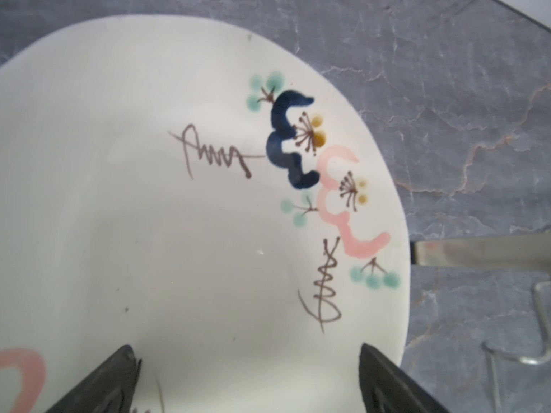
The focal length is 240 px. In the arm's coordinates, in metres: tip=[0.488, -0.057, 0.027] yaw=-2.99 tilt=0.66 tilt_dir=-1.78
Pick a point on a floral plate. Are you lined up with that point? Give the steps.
Floral plate: at (167, 224)
Spot straight below the gripper: (237, 343)
Error right in the image ~ -0.032 m
Error up in the image ~ 0.050 m
Image right, in the arm's axes = (cos(yaw), sin(yaw)) = (cos(-2.99), sin(-2.99)) = (-0.989, -0.151)
Image up, in the arm's axes = (-sin(yaw), cos(yaw)) = (0.151, -0.989)
Move = error right * image right + error up * image up = -0.032 * (-0.989, -0.151) + 0.050 * (0.151, -0.989) = (0.039, -0.045) m
Target = tip + move = (0.488, -0.057) + (0.039, -0.045) = (0.527, -0.102) m
Distance to move = sqrt(0.039**2 + (-0.045)**2) = 0.060 m
Lined up (within 0.02 m)? 0.060 >= 0.02, so no
